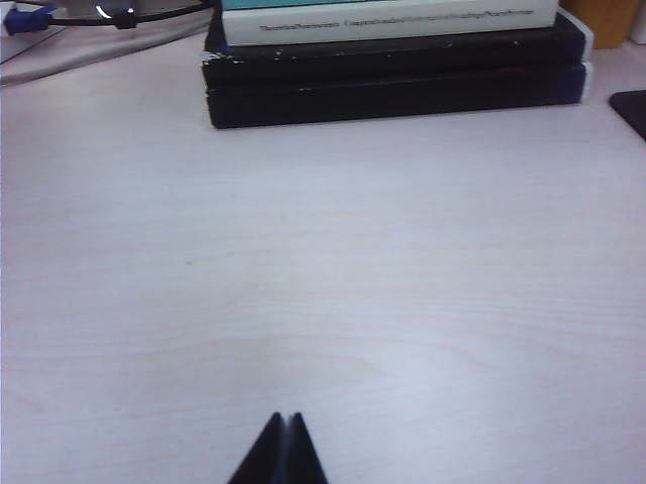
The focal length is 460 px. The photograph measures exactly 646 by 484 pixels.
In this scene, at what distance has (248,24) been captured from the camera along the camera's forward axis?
347 mm

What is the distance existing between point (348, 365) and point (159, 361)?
90 mm

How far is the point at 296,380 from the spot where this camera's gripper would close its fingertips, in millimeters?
118

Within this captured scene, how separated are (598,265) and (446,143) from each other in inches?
5.37

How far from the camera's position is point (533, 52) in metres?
0.351

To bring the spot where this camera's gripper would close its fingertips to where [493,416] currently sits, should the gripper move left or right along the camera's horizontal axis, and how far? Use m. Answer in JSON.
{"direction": "right", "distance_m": 0.079}

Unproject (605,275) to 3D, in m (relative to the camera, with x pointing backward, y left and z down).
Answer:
(-0.249, -0.149, 0.019)

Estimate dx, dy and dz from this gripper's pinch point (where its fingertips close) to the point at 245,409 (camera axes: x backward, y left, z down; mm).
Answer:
(-106, 27, 37)

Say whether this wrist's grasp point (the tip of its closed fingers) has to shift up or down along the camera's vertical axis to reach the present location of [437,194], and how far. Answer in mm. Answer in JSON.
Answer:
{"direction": "up", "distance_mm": 68}

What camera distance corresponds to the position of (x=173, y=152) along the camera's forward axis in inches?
13.56

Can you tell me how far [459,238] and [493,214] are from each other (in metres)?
0.032

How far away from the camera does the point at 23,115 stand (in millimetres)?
393

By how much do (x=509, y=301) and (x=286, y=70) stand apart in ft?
0.757

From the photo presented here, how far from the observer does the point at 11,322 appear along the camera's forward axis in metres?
0.239

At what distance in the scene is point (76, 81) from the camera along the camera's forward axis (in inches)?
17.14

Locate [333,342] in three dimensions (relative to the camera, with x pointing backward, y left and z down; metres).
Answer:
(-0.224, -0.002, 0.050)

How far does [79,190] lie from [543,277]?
0.300 metres

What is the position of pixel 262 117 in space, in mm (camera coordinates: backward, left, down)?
(-361, 52, -97)

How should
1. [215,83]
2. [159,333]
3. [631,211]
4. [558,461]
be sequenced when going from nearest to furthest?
[558,461] → [159,333] → [631,211] → [215,83]

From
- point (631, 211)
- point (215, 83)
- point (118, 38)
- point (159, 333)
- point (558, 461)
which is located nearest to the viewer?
point (558, 461)

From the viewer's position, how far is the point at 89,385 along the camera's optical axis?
0.212 m

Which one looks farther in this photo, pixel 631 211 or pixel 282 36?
pixel 282 36

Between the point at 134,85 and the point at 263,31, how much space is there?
0.151 meters

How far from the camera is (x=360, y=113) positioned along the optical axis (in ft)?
1.198

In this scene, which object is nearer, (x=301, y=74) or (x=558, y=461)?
(x=558, y=461)

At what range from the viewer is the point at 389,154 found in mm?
334

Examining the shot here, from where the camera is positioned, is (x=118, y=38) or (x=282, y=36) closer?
(x=282, y=36)
